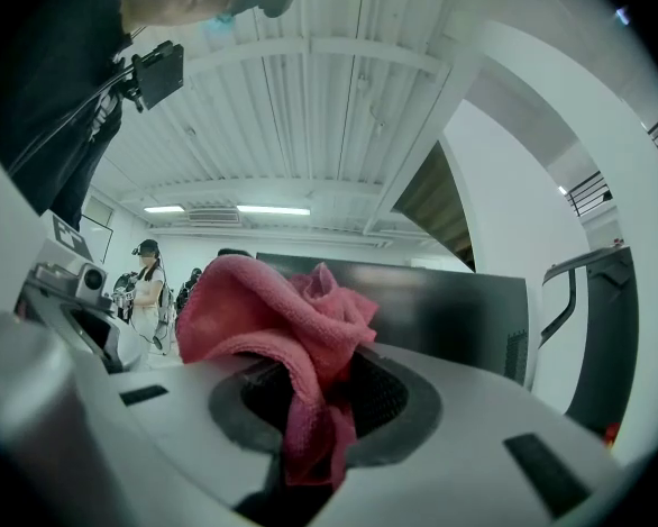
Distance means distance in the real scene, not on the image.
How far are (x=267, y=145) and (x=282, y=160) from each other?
0.935ft

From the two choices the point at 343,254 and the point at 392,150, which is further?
the point at 343,254

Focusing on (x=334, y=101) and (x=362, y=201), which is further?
(x=362, y=201)

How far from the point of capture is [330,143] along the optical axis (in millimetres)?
1726

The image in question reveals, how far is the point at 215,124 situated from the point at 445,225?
10.964ft

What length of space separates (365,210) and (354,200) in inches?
13.65

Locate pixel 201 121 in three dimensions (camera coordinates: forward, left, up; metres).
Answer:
(1.260, 1.427, 1.581)

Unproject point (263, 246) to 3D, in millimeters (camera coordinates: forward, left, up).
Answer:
(3751, 1521, 386)

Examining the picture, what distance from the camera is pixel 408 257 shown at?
3.834 metres

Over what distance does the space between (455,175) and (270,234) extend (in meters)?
3.304

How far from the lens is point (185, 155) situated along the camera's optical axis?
1.693 metres

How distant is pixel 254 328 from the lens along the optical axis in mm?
93

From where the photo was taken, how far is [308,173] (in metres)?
2.236

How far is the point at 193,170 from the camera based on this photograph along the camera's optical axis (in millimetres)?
1993

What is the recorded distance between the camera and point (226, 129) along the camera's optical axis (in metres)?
1.439

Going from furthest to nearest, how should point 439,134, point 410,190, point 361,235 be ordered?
point 361,235 > point 410,190 > point 439,134

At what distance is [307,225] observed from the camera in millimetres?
3690

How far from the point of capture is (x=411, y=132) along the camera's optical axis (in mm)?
1306

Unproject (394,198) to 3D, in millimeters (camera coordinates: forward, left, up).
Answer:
(2258, -950, 933)

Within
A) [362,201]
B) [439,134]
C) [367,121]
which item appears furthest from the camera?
[362,201]

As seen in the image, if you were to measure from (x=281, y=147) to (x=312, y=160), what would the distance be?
0.432 meters

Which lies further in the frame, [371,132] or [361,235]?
[361,235]

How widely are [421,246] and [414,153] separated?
113.48 inches
